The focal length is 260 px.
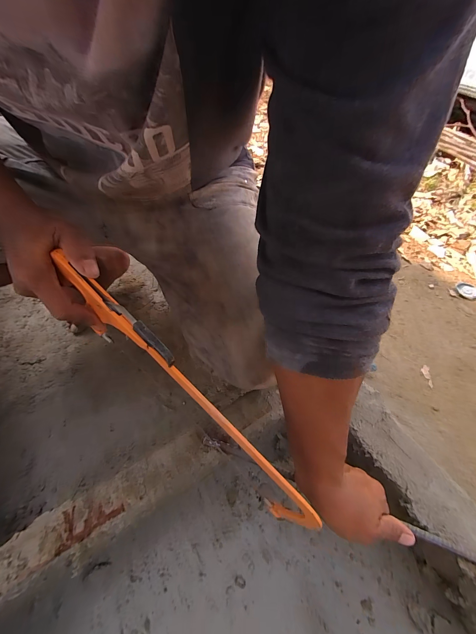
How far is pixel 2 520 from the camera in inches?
16.04

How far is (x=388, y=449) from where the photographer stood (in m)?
0.378

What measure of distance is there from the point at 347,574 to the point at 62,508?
0.417m

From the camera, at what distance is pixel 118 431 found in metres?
0.501

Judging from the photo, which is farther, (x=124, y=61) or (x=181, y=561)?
(x=181, y=561)

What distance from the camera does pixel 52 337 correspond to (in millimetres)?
636

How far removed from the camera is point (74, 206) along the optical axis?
15.36 inches

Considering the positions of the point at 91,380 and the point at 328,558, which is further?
the point at 91,380

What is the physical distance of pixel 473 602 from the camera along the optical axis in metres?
0.308

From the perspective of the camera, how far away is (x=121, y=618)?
0.368 m

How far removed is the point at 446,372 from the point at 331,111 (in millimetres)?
625

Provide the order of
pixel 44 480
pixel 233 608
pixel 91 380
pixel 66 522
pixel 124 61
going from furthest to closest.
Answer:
pixel 91 380
pixel 44 480
pixel 233 608
pixel 66 522
pixel 124 61

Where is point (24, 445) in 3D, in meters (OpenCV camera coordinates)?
(-0.394, 0.238, 0.478)

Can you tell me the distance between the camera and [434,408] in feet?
1.737

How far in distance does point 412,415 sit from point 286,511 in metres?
0.344

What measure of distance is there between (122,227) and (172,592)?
559 millimetres

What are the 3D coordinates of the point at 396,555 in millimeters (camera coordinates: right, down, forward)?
(241, 364, 394)

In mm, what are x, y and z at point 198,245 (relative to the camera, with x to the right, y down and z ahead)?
(-55, -100, 364)

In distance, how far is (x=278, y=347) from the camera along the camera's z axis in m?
0.241

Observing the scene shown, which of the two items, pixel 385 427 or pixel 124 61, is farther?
pixel 385 427

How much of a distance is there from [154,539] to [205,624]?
126 millimetres

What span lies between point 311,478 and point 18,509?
478mm

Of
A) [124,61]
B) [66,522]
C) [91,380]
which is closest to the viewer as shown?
[124,61]
